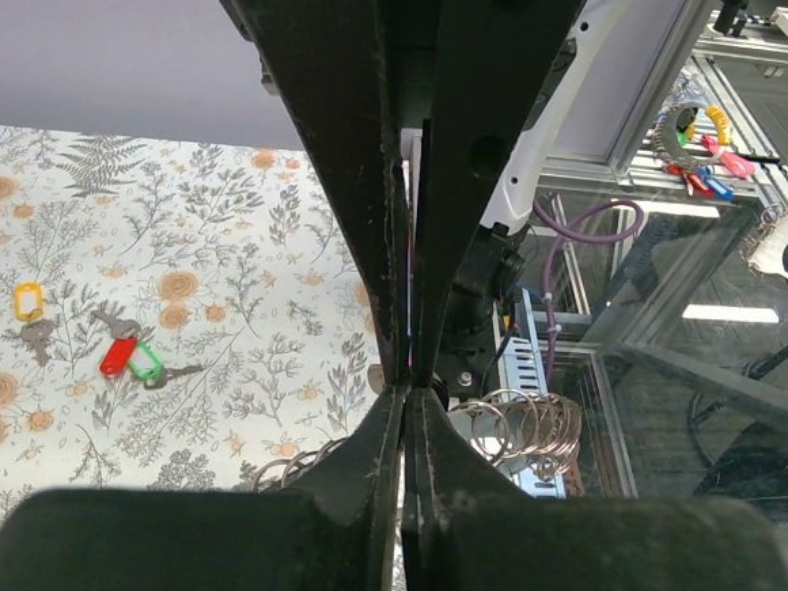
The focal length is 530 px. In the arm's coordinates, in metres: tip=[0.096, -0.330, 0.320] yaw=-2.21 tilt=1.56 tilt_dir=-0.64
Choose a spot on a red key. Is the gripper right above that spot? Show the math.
Red key: pixel (114, 363)
Spot straight below the gripper: (401, 399)
Error right in the picture ≈ -0.236 m
Error up in the picture ≈ 0.201 m
Picture right, in the arm's axes = (cos(yaw), sin(yaw)) = (cos(-2.21), sin(-2.21)) = (-0.597, -0.803)
Picture up, in the arm's axes = (-sin(yaw), cos(yaw)) = (0.803, -0.597)
Move = error right × picture right + error up × picture up = -0.236 × (-0.597, -0.803) + 0.201 × (0.803, -0.597) = (0.302, 0.070) m
Target = tip + move = (0.096, -0.330) + (0.302, 0.070) = (0.398, -0.260) m
Distance to move = √(0.302² + 0.070²) = 0.310 m
Lined up (within 0.02 m)? 0.310 ≥ 0.02, so no
